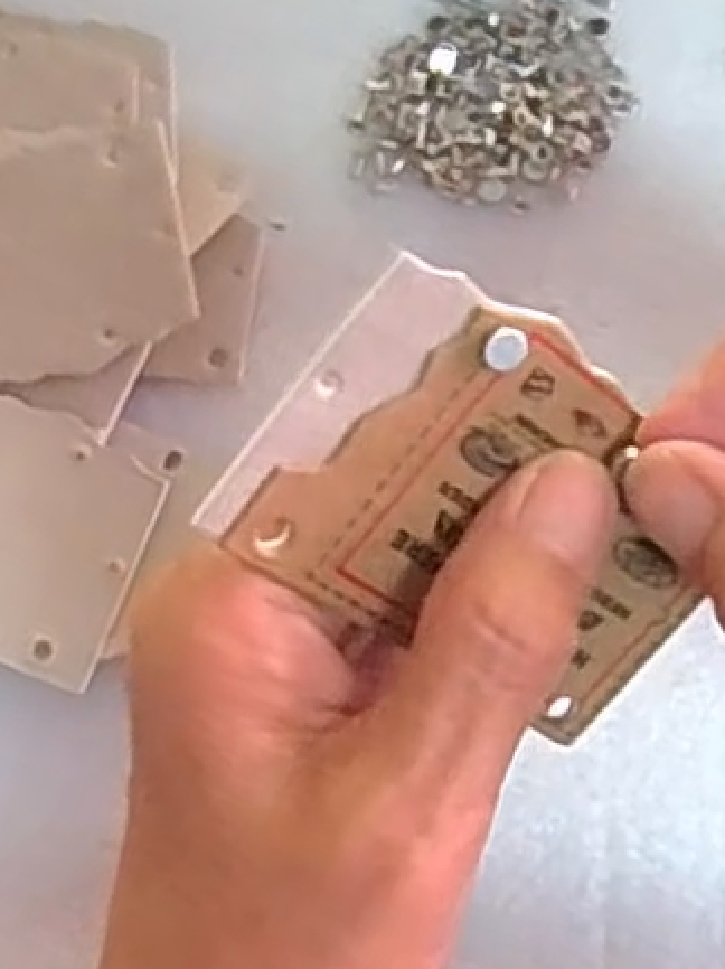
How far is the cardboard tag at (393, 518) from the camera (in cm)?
22.6
